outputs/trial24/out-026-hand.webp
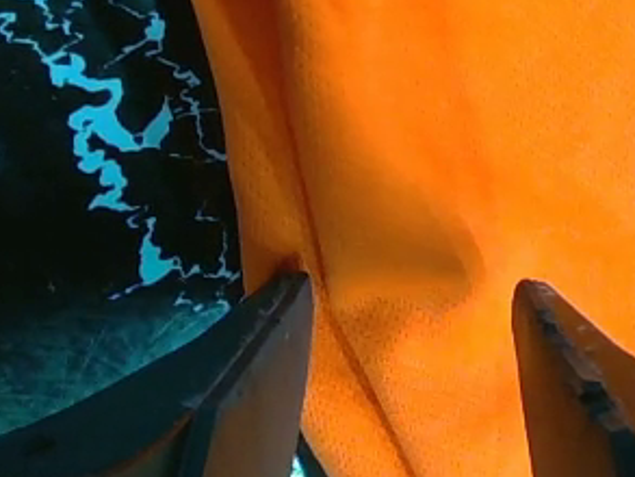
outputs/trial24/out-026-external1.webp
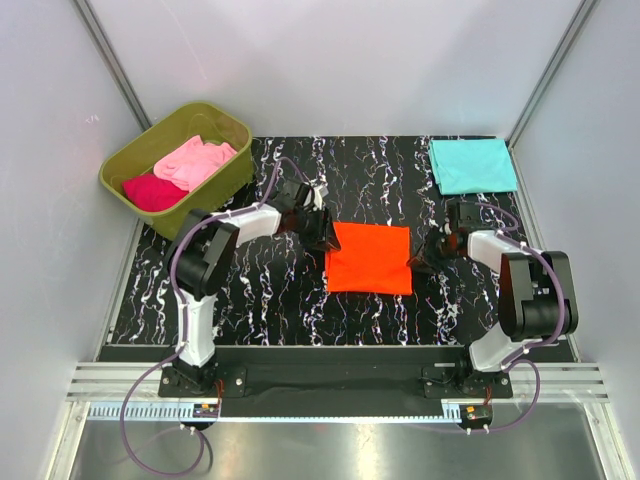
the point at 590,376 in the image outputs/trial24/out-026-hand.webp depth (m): 0.097
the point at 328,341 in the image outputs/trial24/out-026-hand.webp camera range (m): 0.154
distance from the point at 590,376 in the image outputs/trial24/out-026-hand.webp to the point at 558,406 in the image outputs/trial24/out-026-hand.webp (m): 0.013
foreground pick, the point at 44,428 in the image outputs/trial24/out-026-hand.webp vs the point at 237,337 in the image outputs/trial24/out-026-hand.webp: point at 44,428 in the image outputs/trial24/out-026-hand.webp
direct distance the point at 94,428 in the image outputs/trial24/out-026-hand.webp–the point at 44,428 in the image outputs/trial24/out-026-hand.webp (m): 0.005
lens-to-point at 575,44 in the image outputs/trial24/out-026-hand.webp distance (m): 0.148
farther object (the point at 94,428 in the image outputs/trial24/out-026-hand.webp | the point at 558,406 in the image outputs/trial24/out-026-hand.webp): point at 558,406 in the image outputs/trial24/out-026-hand.webp
